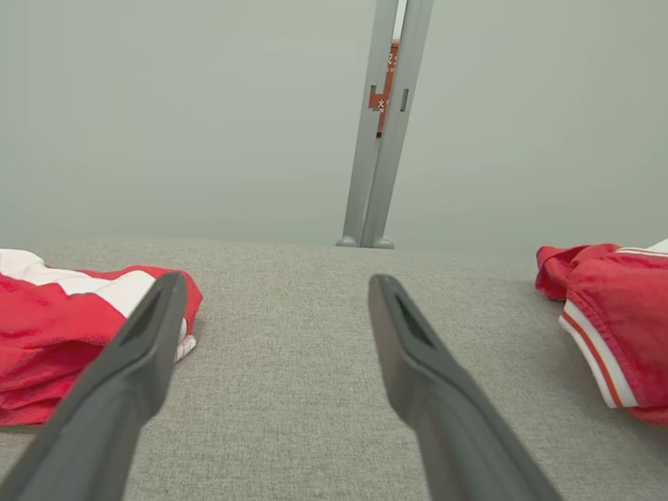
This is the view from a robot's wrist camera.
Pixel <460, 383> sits 7.9 centimetres from the camera.
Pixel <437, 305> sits 39.4 centimetres from the camera.
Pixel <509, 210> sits 85.3 centimetres from the camera.
